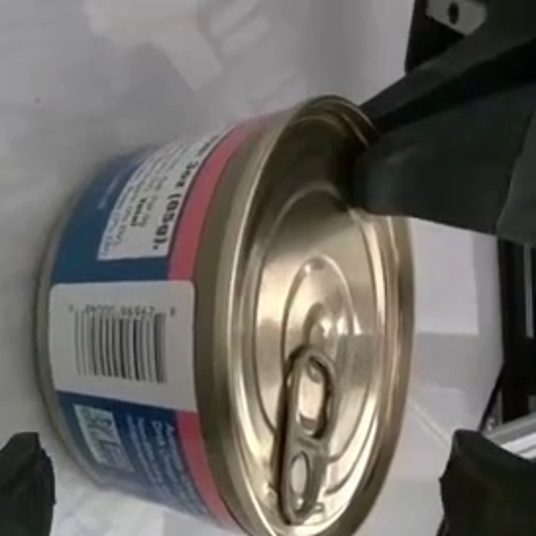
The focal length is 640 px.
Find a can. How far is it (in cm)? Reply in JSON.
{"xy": [224, 324], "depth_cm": 9.1}
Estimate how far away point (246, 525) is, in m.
0.104
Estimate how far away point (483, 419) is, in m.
0.441
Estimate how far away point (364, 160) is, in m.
0.127
